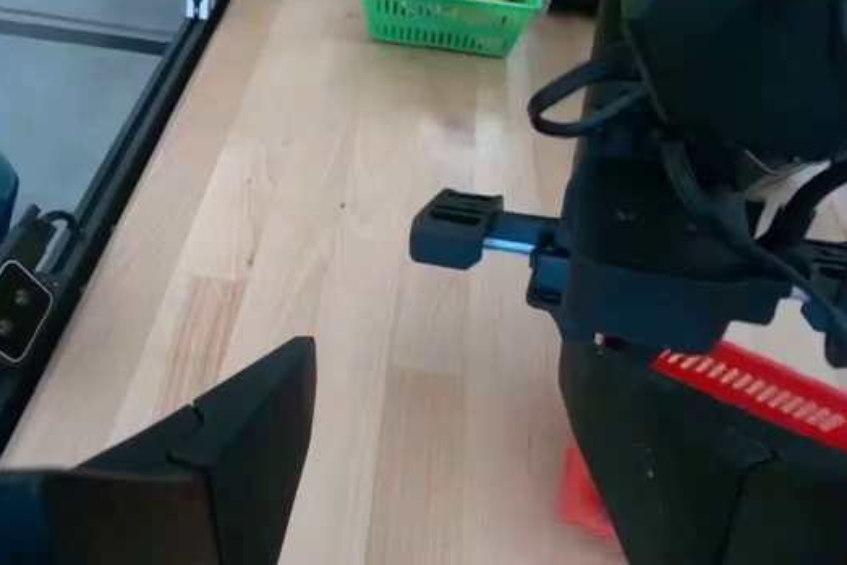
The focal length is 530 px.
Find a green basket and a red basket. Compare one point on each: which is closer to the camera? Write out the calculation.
Green basket: at (457, 23), depth ≈ 44.6 cm
Red basket: at (745, 379), depth ≈ 26.2 cm
Comparison: 26.2 < 44.6
Closer to the camera: red basket
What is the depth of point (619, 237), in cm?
15.6
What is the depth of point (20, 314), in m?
0.274
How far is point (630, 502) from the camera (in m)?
0.082
